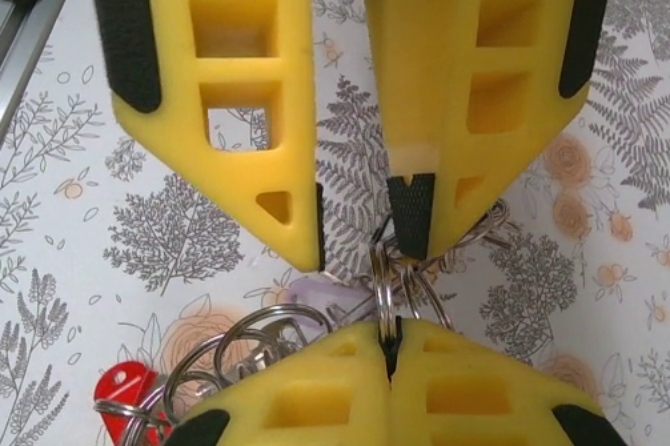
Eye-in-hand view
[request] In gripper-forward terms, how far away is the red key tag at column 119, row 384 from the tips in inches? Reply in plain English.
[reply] I'd say 3.5 inches.
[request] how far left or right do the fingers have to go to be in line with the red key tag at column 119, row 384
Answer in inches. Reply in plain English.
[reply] Around 4.4 inches left.
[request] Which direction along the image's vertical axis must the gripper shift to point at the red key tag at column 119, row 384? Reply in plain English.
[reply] Move down in the image.
